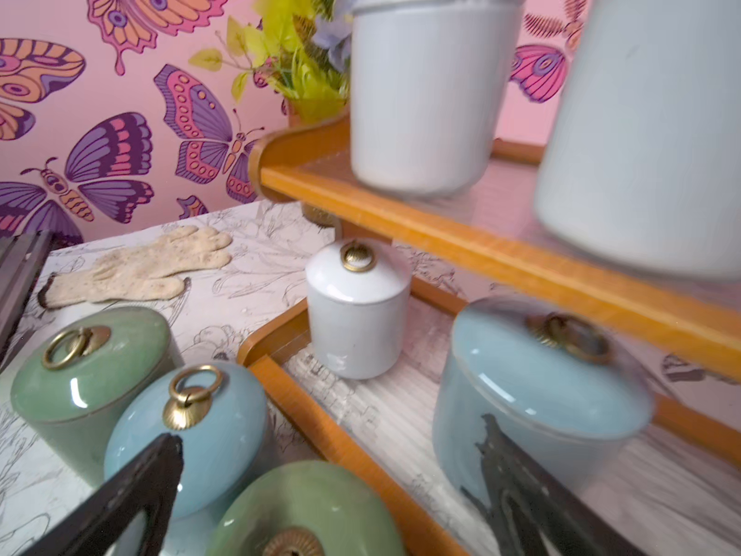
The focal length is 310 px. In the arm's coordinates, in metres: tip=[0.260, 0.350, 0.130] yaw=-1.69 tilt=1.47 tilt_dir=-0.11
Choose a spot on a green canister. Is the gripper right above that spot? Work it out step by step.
Green canister: at (310, 500)
Spot straight below the gripper: (334, 519)
Error right in the picture ≈ -0.010 m
Error up in the picture ≈ 0.005 m
Picture right, in the arm's axes = (cos(yaw), sin(yaw)) = (cos(-1.69), sin(-1.69)) = (-0.119, -0.993)
Picture up, in the arm's axes = (-sin(yaw), cos(yaw)) = (0.993, -0.119)
Move = error right × picture right + error up × picture up = -0.010 × (-0.119, -0.993) + 0.005 × (0.993, -0.119) = (0.006, 0.009) m
Goal = tip + move = (0.260, 0.350) + (0.006, 0.009) = (0.266, 0.359) m
Length of the move = √(0.006² + 0.009²) = 0.011 m
Lined up (within 0.02 m)? 0.011 < 0.02, so yes
